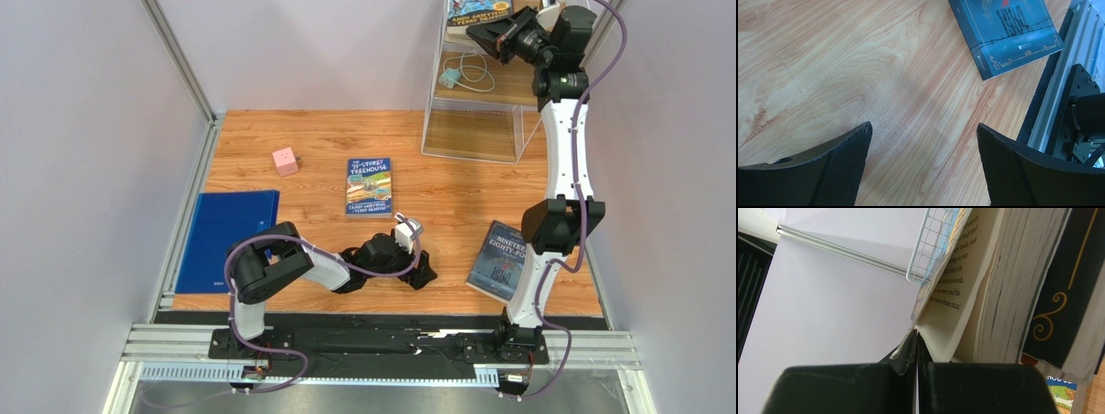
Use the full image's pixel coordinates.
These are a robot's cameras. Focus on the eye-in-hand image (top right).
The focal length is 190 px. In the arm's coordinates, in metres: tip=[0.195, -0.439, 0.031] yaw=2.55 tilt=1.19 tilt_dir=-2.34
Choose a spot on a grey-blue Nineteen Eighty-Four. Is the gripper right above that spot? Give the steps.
Grey-blue Nineteen Eighty-Four: pixel (1009, 30)
Going straight down, the gripper lands at: (912, 132)
Error right in the picture ≈ 0.119 m
Error up in the picture ≈ 0.134 m
Picture right, in the arm's axes = (cos(yaw), sin(yaw)) = (cos(2.55), sin(2.55)) = (-0.830, 0.558)
Picture up, in the arm's axes = (-sin(yaw), cos(yaw)) = (-0.558, -0.830)
Move = error right * picture right + error up * picture up = 0.119 * (-0.830, 0.558) + 0.134 * (-0.558, -0.830) = (-0.174, -0.045) m
Target = tip + move = (0.195, -0.439) + (-0.174, -0.045) = (0.021, -0.484) m
Distance to move = sqrt((-0.174)^2 + (-0.045)^2) = 0.180 m
Lined up (within 0.02 m)? 0.180 >= 0.02, so no
